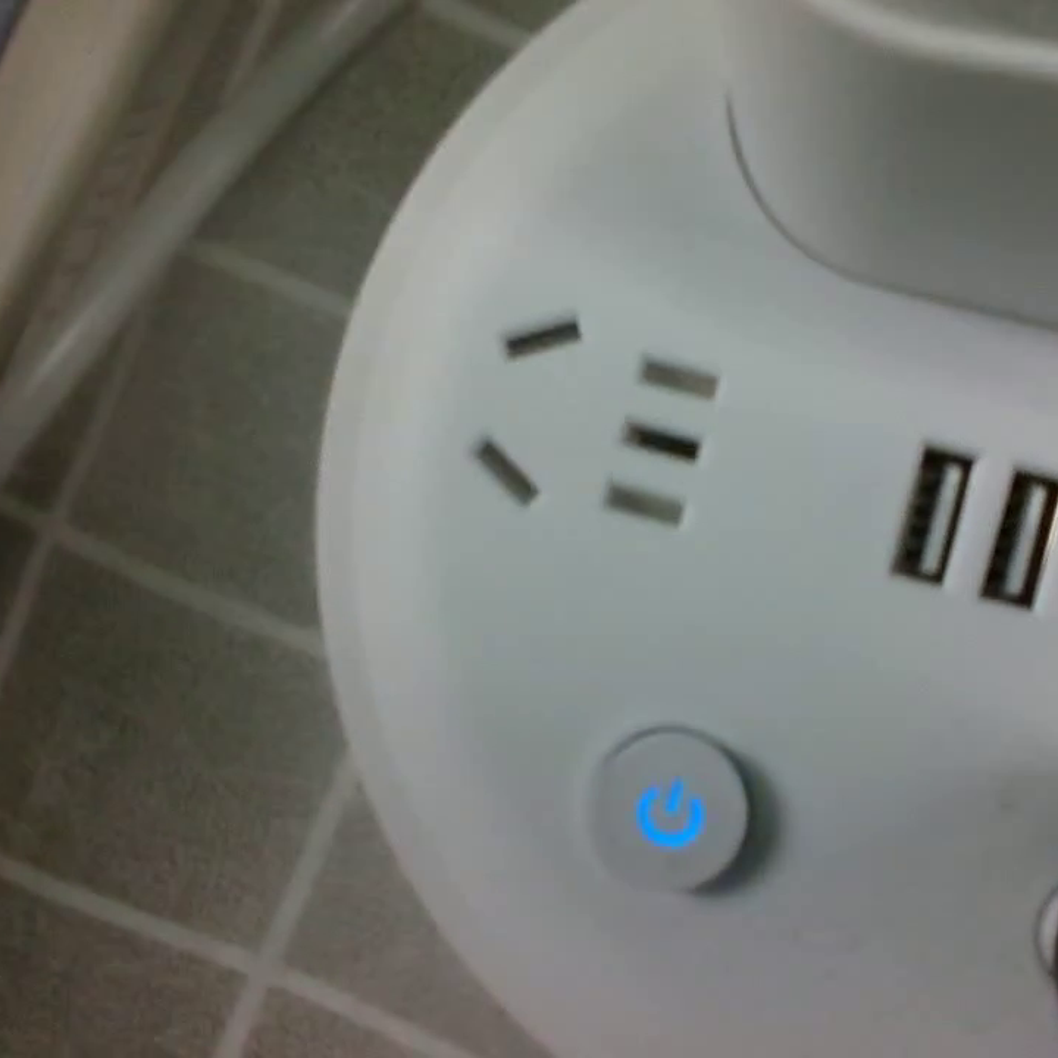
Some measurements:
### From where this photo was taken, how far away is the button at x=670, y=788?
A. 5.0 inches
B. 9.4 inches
A.

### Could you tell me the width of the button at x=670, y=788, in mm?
15 millimetres

